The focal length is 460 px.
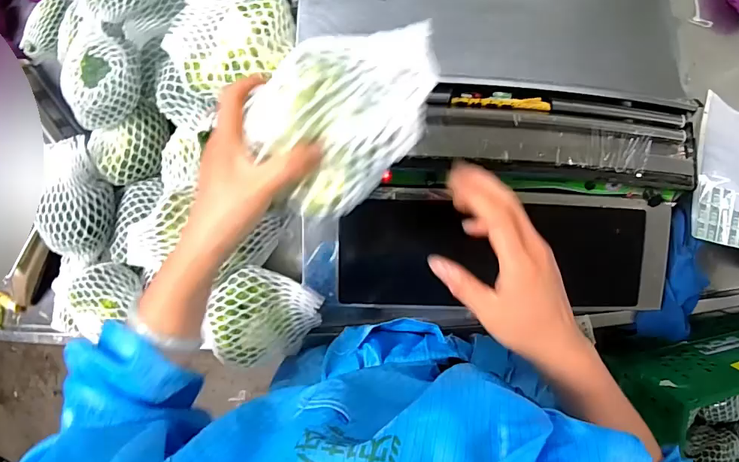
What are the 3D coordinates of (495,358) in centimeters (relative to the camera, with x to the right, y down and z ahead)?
(13.8, 13.8, 47.8)

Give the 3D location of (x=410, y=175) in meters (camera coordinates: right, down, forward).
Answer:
(0.047, -0.063, 0.529)

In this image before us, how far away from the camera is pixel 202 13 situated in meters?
0.474

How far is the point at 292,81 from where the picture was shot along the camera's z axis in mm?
298

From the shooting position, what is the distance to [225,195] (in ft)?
1.081

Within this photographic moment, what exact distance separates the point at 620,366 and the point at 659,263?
0.662 ft

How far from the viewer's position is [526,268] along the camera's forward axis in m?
0.318

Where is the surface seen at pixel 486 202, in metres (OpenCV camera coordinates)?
(0.084, -0.020, 0.323)

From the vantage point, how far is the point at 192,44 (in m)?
0.479

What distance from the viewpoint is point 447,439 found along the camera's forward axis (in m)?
0.208

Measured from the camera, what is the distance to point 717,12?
0.598 meters

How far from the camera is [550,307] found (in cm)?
32.3

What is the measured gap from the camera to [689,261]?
583 mm
